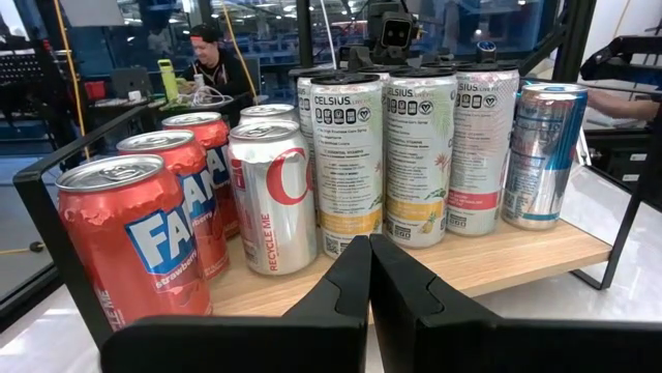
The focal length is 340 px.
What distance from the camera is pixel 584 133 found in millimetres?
710

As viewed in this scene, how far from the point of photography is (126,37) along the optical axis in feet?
10.152

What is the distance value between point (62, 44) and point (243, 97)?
46.31 inches

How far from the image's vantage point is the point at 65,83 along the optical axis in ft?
6.513

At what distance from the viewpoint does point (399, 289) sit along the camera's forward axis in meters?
0.069

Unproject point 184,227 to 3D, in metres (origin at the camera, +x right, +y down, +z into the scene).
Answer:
(-0.091, 0.023, 0.203)

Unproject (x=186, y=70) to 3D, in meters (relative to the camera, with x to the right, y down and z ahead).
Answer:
(-1.138, -0.917, 2.570)

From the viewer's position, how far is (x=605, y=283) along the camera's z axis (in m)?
0.307

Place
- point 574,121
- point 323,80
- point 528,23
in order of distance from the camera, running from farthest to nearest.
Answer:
point 528,23
point 574,121
point 323,80

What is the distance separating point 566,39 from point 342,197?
597 mm

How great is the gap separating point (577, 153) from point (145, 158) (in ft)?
2.248

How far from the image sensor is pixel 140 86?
226.7 centimetres

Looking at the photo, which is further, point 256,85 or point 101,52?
point 101,52

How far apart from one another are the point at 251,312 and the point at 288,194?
0.298ft

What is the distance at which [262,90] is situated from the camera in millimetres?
3217

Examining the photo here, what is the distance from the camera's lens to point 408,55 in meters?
0.553

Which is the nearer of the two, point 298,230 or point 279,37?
point 298,230

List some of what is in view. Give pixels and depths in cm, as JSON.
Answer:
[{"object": "person", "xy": [216, 62], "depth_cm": 248.7}, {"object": "shelf", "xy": [478, 263], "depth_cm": 28.5}]
